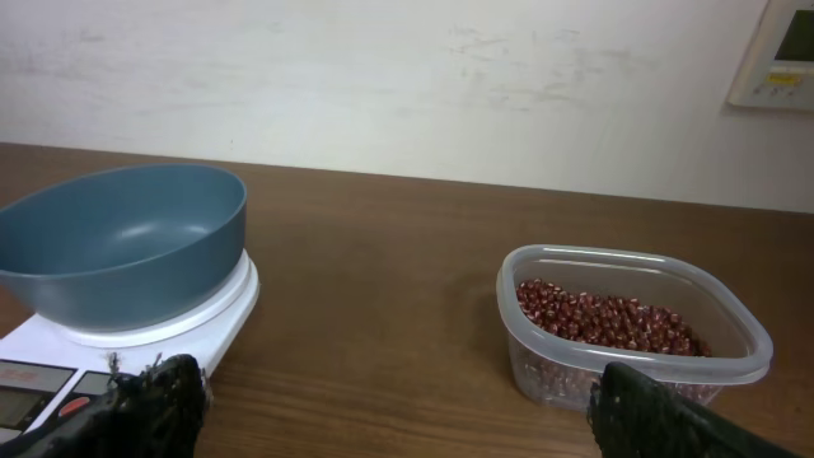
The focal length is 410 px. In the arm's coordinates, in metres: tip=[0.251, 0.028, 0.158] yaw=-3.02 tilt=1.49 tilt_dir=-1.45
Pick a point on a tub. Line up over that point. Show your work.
Tub: at (631, 332)
Spot straight below the gripper: below the picture
Gap right in the picture ≈ 0.166 m
Gap up in the picture ≈ 0.155 m
Picture right, in the arm's axes = (cos(yaw), sin(yaw)) = (cos(-3.02), sin(-3.02)) = (-0.993, -0.121)
Picture up, in the arm's axes = (-sin(yaw), cos(yaw)) = (0.121, -0.993)
Move = gap right * picture right + gap up * picture up = 0.166 * (-0.993, -0.121) + 0.155 * (0.121, -0.993) = (-0.146, -0.174) m
Target = tip + move = (0.251, 0.028) + (-0.146, -0.174) = (0.105, -0.146) m
Length of the move = sqrt((-0.146)^2 + (-0.174)^2) = 0.227 m
Lined up before moving (within 0.02 m)? 0.227 >= 0.02, so no
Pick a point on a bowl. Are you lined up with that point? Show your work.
Bowl: at (121, 242)
Spot straight below the gripper: below the picture
Gap right in the picture ≈ -0.243 m
Gap up in the picture ≈ 0.237 m
Picture right, in the arm's axes = (cos(yaw), sin(yaw)) = (cos(-3.02), sin(-3.02)) = (-0.993, -0.121)
Picture up, in the arm's axes = (-sin(yaw), cos(yaw)) = (0.121, -0.993)
Move = gap right * picture right + gap up * picture up = -0.243 * (-0.993, -0.121) + 0.237 * (0.121, -0.993) = (0.270, -0.206) m
Target = tip + move = (0.251, 0.028) + (0.270, -0.206) = (0.521, -0.178) m
Length of the move = sqrt(0.270^2 + (-0.206)^2) = 0.340 m
Lined up (within 0.02 m)? 0.340 >= 0.02, so no
